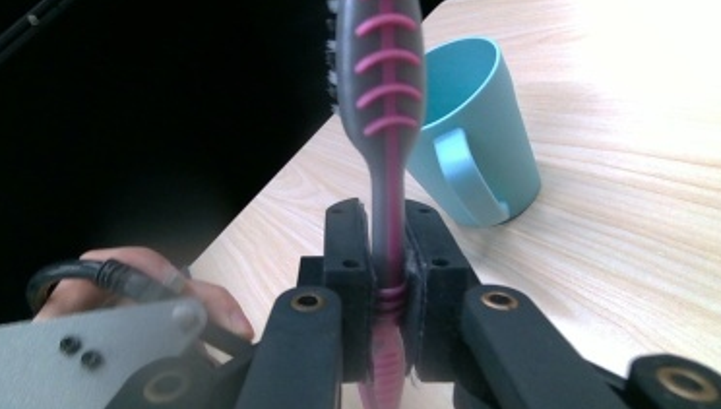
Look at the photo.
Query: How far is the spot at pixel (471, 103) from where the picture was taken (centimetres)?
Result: approximately 22.5 cm
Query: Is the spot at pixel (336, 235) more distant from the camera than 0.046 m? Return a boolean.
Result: true
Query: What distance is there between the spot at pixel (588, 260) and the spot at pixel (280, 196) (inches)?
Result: approximately 13.6 in
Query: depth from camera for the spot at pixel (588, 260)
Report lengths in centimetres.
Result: approximately 24.0 cm
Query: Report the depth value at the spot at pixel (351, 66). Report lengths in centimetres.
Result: approximately 7.6 cm
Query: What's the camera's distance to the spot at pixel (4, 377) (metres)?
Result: approximately 0.107 m
